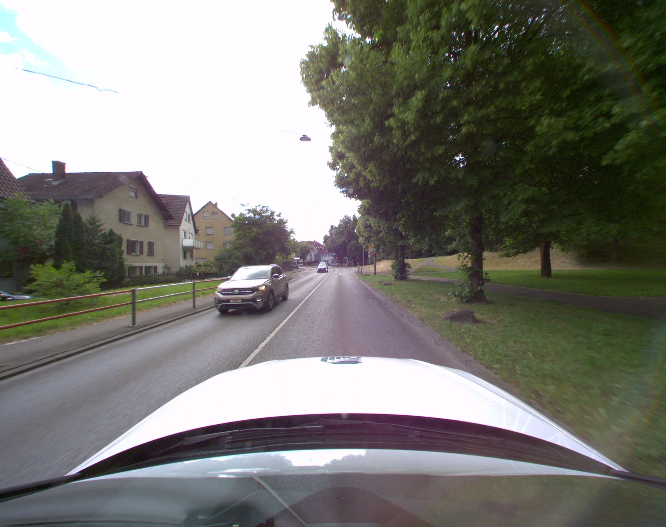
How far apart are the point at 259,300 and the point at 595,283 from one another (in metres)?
17.2

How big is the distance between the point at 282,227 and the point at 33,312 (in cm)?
2063

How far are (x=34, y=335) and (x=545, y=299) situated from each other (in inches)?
545

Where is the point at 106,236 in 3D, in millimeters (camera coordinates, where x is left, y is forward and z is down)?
(17205, 18543, -1878)

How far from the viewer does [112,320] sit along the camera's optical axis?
693cm

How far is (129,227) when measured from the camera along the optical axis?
74.1 ft

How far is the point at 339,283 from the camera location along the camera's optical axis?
18.3 metres

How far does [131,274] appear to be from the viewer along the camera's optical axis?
2212 centimetres

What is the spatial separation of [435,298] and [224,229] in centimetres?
4260

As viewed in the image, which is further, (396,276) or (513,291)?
(396,276)

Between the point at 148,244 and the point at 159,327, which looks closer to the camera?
the point at 159,327

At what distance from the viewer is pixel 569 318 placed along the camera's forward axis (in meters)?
5.59

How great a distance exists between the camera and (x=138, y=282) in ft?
69.8

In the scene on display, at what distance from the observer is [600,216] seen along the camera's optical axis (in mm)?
5424

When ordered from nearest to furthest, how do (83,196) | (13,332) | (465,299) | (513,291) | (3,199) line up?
(13,332) < (465,299) < (513,291) < (3,199) < (83,196)

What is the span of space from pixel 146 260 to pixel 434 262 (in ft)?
126

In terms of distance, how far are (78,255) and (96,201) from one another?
19.8 ft

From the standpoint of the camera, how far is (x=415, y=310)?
693 centimetres

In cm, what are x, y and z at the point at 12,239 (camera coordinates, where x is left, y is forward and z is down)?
(1778, 1364, -123)

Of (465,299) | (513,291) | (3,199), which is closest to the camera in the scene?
(465,299)

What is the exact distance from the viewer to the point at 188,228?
3584 cm

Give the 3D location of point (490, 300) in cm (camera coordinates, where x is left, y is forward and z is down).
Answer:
(-519, 844, 128)
